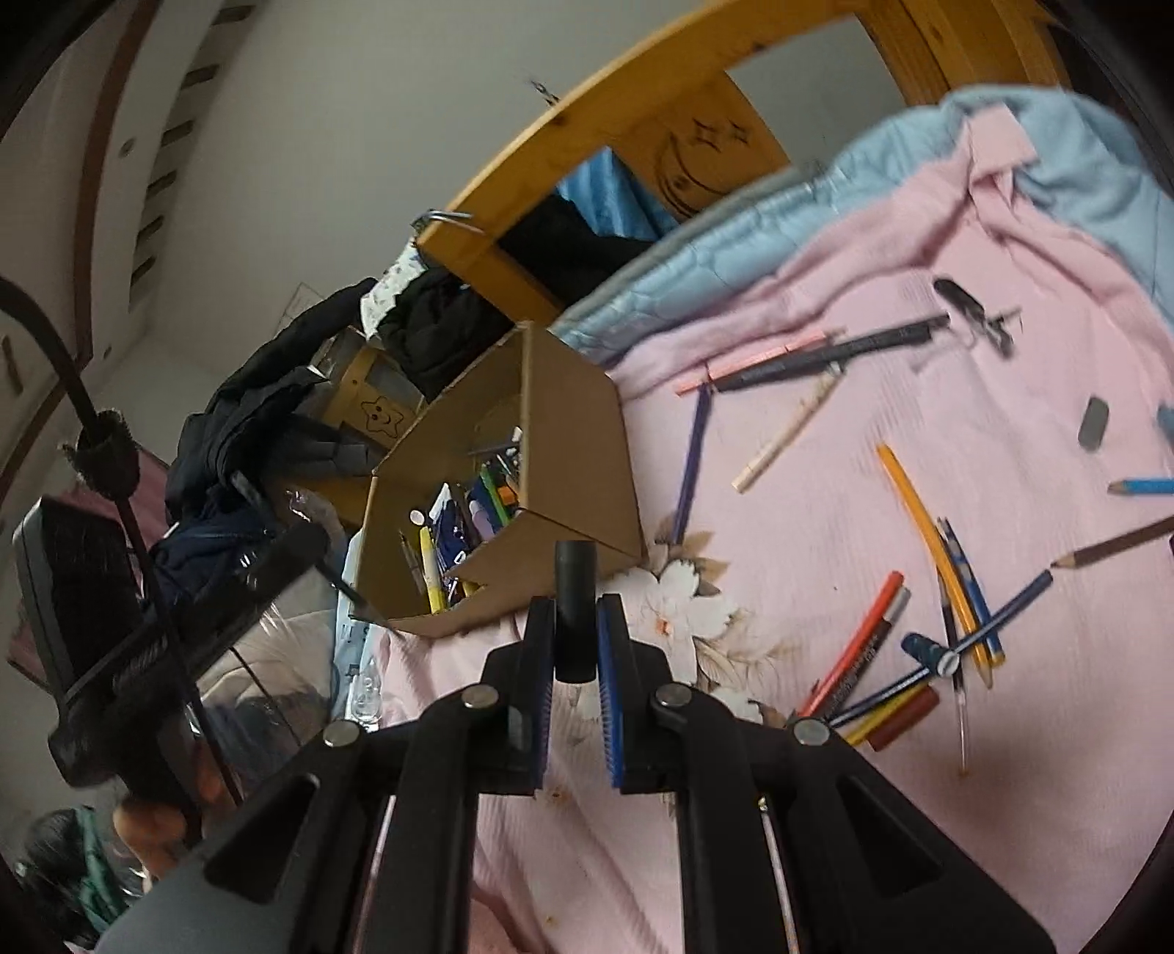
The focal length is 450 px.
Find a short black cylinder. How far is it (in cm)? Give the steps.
Position in the image: (574, 588)
Endpoints: (575, 540), (576, 683)
Span in pixels = √((576 − 575)² + (683 − 540)²) = 143 px
Real span ≈ 3.9 cm
Distance from the camera = focal length × real span / span in pixels = 450 × 3.9 / 143 = 12.3 cm
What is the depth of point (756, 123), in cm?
24.4
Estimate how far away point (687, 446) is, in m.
0.328
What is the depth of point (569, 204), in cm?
41.3
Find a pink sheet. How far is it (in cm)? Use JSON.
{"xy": [911, 773], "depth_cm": 13.0}
